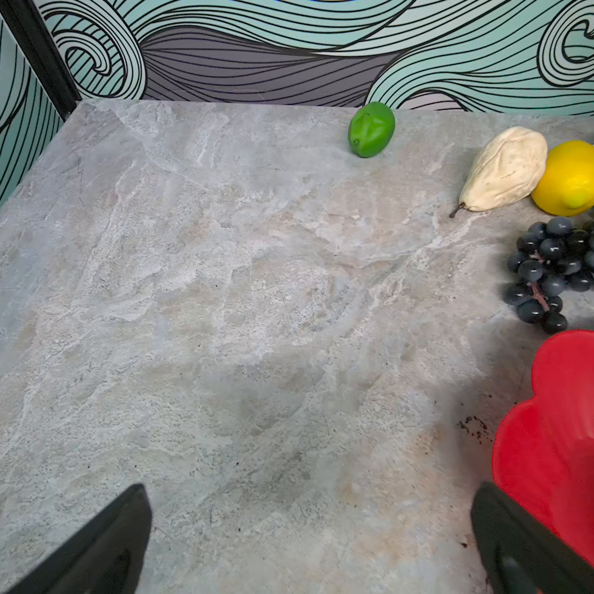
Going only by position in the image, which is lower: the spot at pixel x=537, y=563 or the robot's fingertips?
The spot at pixel x=537, y=563.
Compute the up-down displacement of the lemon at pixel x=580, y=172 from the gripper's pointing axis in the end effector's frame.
0.046 meters up.
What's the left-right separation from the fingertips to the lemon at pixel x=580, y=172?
0.278 meters right.
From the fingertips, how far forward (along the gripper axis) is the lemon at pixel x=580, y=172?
0.301 meters.
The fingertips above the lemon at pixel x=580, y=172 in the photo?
No.
